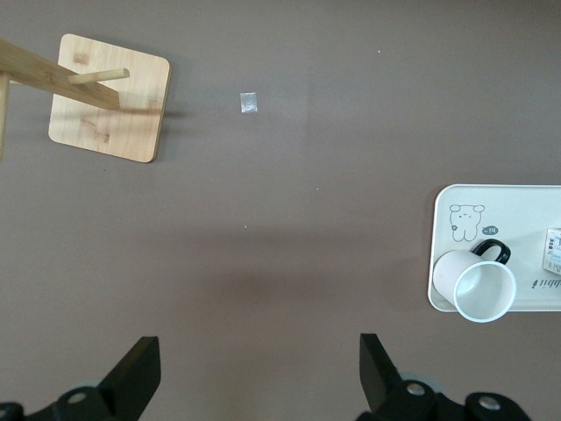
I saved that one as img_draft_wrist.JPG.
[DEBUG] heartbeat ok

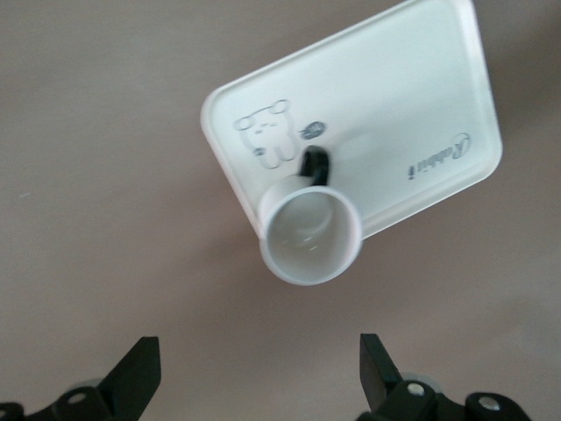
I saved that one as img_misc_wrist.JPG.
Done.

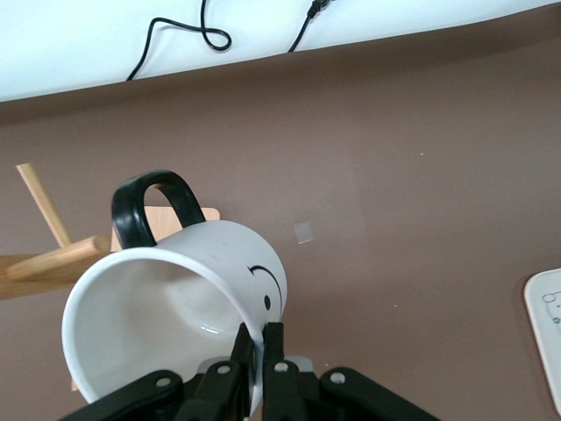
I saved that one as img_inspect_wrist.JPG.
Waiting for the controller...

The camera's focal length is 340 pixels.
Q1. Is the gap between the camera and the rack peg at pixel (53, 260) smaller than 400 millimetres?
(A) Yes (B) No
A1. (A) Yes

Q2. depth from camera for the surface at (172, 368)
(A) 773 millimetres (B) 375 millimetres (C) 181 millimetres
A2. (C) 181 millimetres

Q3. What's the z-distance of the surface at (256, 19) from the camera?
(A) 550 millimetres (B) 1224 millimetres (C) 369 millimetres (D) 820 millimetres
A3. (A) 550 millimetres

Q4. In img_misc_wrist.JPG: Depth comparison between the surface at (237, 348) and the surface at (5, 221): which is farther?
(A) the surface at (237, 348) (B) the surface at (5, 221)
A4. (A) the surface at (237, 348)

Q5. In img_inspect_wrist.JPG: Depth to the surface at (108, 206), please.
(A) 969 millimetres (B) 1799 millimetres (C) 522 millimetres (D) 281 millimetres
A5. (C) 522 millimetres

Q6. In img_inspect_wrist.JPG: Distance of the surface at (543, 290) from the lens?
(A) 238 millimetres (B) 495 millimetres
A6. (B) 495 millimetres

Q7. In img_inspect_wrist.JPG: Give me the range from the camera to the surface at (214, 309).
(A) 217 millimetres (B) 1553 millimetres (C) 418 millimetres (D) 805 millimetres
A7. (A) 217 millimetres

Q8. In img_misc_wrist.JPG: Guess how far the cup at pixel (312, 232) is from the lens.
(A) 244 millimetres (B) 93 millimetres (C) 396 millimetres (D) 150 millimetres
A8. (C) 396 millimetres

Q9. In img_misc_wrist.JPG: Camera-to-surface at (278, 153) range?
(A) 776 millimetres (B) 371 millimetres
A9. (B) 371 millimetres

